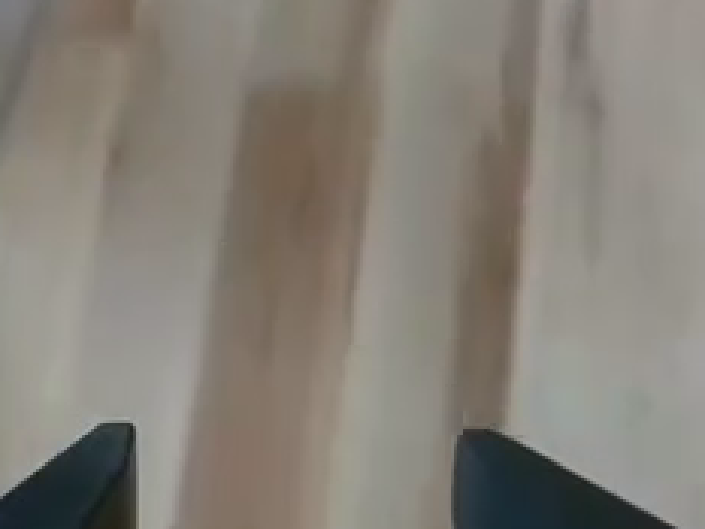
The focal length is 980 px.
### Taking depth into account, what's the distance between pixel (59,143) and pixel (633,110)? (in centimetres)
approx. 18.1 centimeters

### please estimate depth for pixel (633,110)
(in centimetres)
approx. 28.4 centimeters

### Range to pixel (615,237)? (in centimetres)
approx. 27.2 centimeters

